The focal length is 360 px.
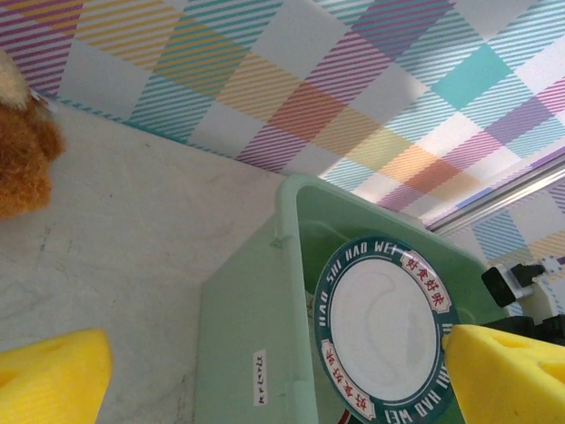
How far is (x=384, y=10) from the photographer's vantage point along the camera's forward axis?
0.415m

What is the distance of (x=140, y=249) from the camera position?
15.44 inches

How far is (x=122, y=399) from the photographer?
310 mm

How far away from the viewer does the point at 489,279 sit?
0.411m

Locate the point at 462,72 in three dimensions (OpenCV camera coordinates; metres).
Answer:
(0.259, -0.201, 0.513)

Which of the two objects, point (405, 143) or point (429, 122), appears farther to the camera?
point (405, 143)

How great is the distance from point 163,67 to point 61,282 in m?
0.271

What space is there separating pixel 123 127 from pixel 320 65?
0.270m

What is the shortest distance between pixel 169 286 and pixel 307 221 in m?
0.171

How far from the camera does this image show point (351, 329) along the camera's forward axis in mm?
335

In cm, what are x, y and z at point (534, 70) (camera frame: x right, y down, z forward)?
(37.4, -21.0, 53.2)

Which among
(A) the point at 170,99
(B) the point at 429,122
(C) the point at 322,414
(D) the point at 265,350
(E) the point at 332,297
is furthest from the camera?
(B) the point at 429,122

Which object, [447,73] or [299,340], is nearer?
[299,340]

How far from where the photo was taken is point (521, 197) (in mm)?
804

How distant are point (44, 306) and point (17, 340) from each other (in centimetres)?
3.3

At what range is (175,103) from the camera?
477mm

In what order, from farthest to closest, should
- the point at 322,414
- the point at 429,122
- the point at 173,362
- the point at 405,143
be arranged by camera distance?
the point at 405,143 > the point at 429,122 > the point at 322,414 > the point at 173,362

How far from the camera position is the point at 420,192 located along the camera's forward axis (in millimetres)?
784

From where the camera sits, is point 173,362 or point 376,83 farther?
point 376,83

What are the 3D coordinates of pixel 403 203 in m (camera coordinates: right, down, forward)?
(0.274, -0.018, 0.812)

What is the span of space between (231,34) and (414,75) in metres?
0.264

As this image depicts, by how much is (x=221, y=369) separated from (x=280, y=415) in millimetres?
106

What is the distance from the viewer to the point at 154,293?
1.239ft
